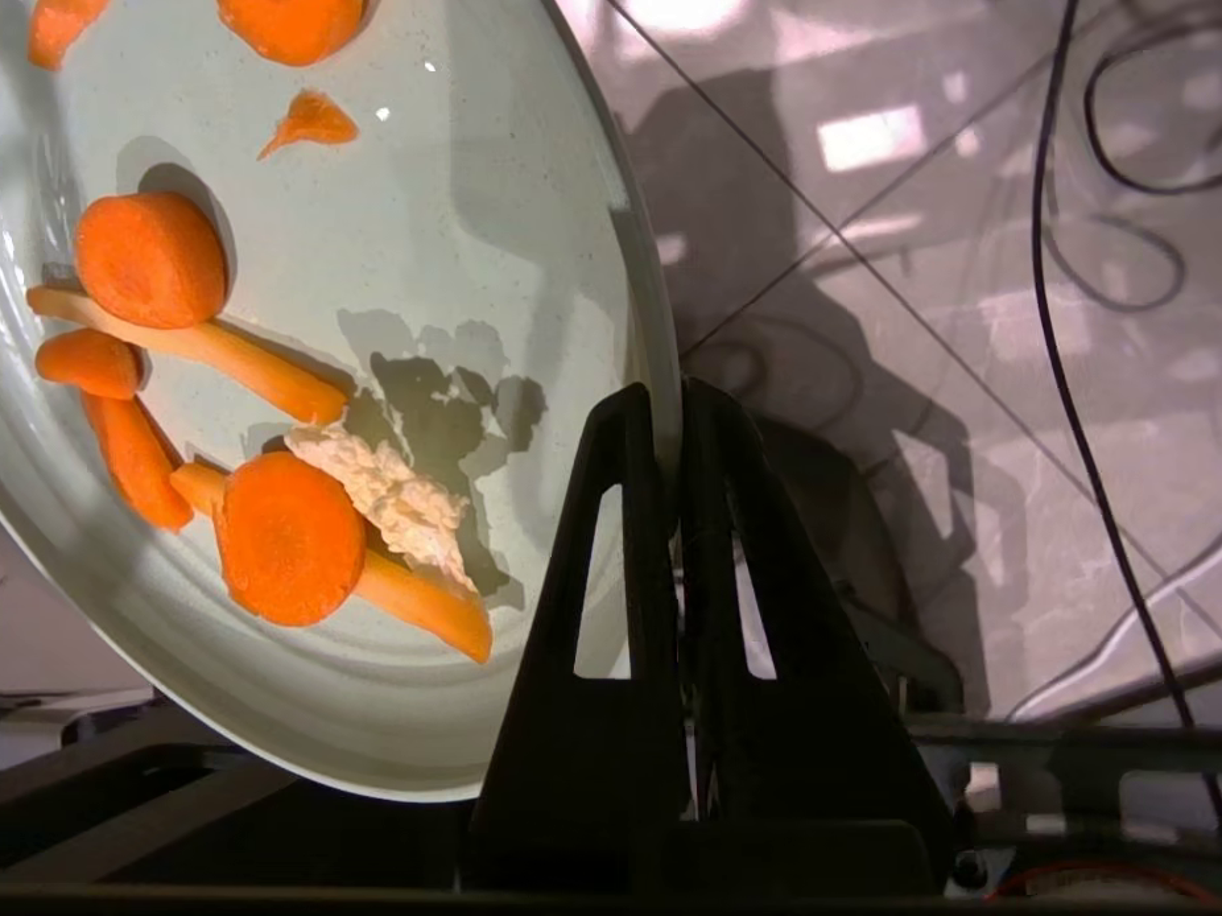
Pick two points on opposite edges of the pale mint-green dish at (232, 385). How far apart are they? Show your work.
Actual size ≈ 14.4 cm
Edges: (232, 36), (232, 737)
Apparent size = 737 − 36 = 701 px
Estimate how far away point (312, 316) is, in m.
0.165
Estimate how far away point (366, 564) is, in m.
0.174
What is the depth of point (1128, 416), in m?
0.620
